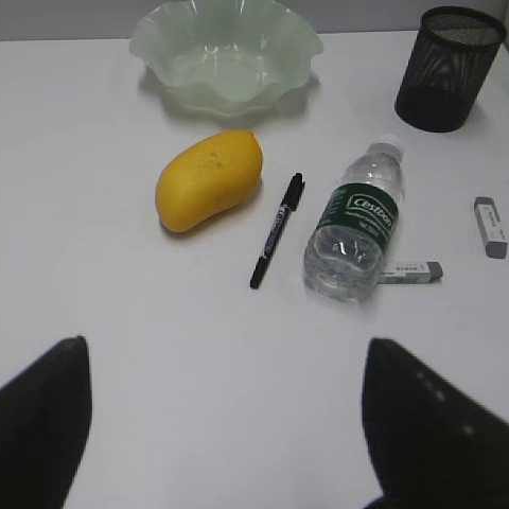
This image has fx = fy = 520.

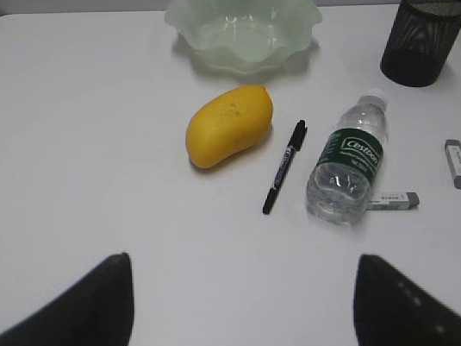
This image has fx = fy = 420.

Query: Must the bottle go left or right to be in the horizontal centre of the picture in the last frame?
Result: left
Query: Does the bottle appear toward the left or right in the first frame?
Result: right
